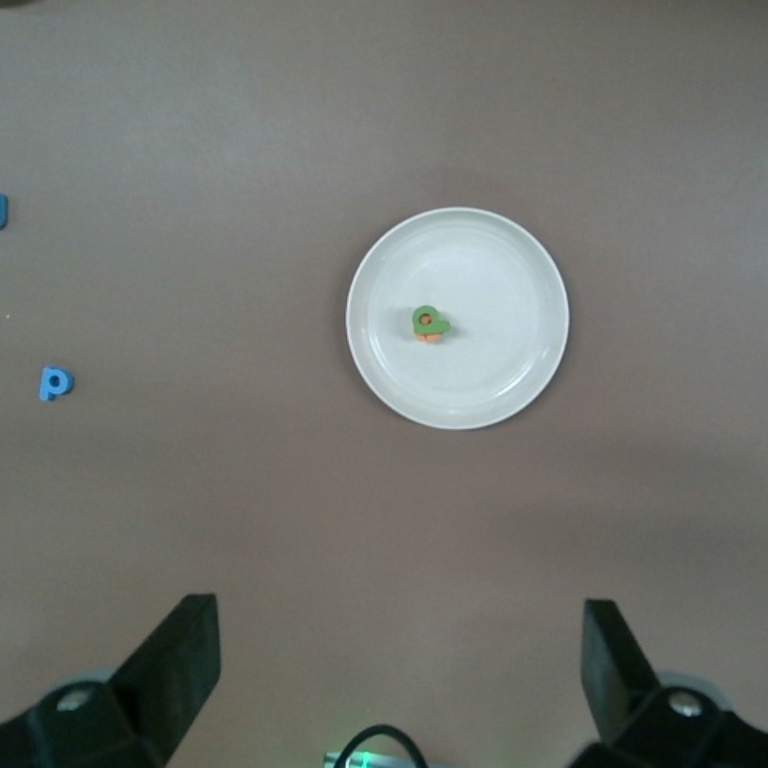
The Euclidean distance from the gripper fingertips to the plate near [466, 263] is 43.7 cm.
